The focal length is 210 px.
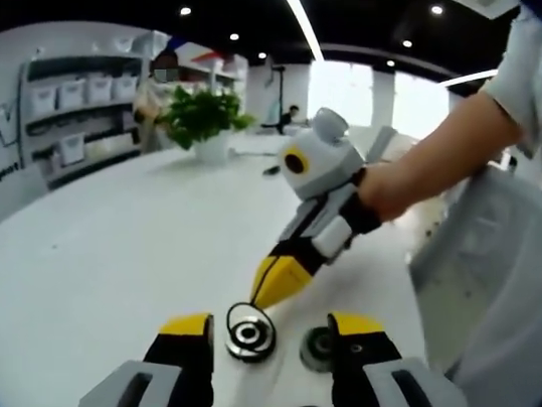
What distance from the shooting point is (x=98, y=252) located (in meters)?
0.26

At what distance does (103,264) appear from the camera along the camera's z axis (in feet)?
0.78

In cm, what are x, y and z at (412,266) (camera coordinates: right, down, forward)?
(21.4, 9.1, 26.0)

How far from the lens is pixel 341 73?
4223 mm

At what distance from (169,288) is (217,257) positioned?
0.08m

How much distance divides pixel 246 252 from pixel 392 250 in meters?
0.23

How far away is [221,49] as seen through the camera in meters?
3.56

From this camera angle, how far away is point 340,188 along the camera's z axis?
0.650 ft

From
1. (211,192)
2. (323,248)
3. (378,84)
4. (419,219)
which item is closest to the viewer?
(323,248)

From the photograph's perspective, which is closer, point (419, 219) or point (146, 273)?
point (146, 273)

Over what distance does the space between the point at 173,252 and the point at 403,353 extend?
316 millimetres

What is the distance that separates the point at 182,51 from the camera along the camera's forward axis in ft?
9.15

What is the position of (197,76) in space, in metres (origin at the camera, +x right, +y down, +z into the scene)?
(-1.210, -2.148, 2.976)

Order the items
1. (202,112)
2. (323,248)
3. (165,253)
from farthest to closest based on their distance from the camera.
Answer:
(202,112) → (165,253) → (323,248)

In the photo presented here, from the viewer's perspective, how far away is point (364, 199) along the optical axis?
198mm

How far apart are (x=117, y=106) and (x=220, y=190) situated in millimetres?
2409

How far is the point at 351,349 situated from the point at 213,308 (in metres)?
0.17

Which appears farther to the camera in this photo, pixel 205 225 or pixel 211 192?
pixel 211 192

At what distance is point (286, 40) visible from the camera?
3.79 m

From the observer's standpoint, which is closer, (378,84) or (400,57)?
(400,57)

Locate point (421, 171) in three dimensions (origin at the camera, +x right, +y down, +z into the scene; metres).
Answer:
(0.168, -0.038, 0.194)

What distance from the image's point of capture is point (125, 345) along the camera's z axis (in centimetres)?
13.6

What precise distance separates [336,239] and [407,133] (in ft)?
17.69
